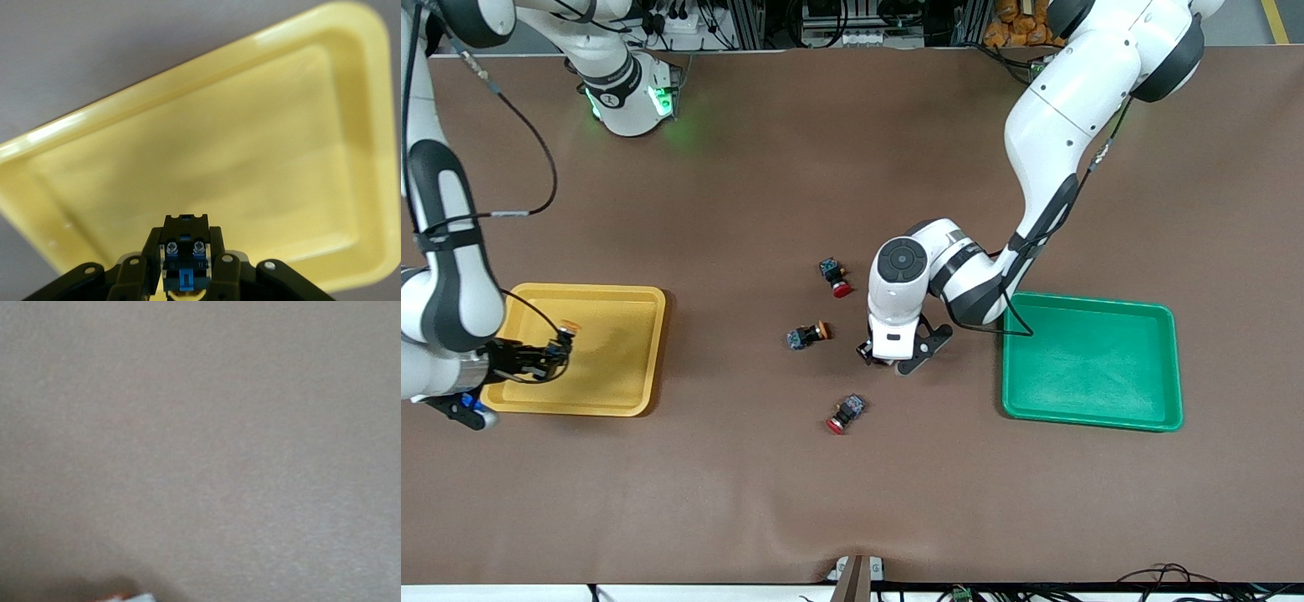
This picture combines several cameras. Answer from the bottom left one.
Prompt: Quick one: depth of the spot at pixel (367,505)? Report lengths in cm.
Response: The spot at pixel (367,505) sits about 16.1 cm away.

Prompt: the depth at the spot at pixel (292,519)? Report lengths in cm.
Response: 15.6 cm from the camera.

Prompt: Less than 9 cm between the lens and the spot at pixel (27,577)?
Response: No.

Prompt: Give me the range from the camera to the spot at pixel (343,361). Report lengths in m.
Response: That's 0.158 m.

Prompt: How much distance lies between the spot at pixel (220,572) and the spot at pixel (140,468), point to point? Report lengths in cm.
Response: About 3.7 cm.

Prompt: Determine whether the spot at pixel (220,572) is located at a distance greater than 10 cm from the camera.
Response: Yes.

